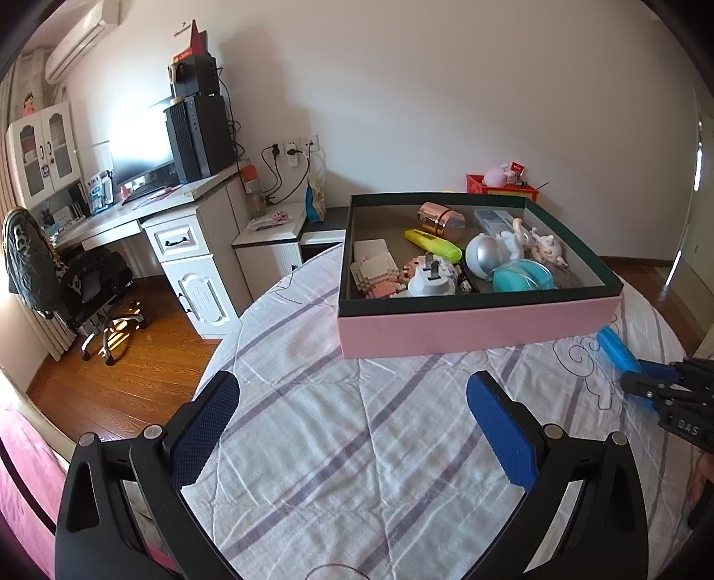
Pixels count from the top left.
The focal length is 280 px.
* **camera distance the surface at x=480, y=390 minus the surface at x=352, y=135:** -106 centimetres.
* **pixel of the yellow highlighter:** x=433, y=239
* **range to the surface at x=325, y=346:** 23 centimetres.
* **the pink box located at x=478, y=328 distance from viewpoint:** 20 centimetres.
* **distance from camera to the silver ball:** 26 centimetres.
